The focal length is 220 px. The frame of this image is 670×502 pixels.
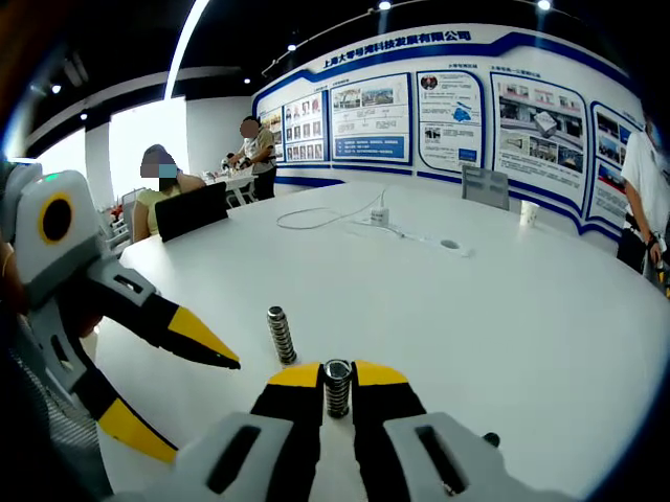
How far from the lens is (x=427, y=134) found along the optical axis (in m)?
1.81

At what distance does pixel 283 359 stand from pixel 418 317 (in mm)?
147

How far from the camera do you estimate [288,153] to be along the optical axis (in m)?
3.45

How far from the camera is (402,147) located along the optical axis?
2076 millimetres

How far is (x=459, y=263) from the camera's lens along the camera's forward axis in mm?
333

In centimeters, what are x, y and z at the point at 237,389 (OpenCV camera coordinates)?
(-8.5, 10.9, 14.6)

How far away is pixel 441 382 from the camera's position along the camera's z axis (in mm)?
149

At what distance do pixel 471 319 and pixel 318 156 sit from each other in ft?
10.60

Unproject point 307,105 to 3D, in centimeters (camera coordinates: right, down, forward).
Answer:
(-48.0, -231.5, 271.0)

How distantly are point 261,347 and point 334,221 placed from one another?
1.288ft

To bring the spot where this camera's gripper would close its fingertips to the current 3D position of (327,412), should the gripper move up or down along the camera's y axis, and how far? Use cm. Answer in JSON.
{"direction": "down", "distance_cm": 5.2}

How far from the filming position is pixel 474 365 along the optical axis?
158 millimetres

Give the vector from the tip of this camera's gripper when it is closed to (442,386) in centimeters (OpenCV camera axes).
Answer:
(8.1, 4.4, 2.0)

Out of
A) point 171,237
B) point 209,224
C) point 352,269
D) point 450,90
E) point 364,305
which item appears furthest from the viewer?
point 450,90

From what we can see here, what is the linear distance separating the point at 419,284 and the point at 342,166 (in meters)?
2.79

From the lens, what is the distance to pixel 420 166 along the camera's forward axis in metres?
2.03

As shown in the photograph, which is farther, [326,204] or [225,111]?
[225,111]

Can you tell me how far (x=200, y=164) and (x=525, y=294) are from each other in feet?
15.92

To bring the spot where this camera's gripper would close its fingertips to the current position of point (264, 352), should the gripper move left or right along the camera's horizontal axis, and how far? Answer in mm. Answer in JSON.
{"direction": "left", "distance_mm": 74}

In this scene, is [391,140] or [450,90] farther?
[391,140]

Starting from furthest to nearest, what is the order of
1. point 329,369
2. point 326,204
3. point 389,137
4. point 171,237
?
point 389,137
point 326,204
point 171,237
point 329,369

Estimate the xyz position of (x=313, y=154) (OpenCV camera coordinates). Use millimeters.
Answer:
(-386, -1577, 3049)

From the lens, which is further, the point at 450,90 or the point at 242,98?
the point at 242,98

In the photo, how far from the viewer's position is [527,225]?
0.54m

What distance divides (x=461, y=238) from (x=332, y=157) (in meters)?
2.78

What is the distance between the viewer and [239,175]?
2.21 m

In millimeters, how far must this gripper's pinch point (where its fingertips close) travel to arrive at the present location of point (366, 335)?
86
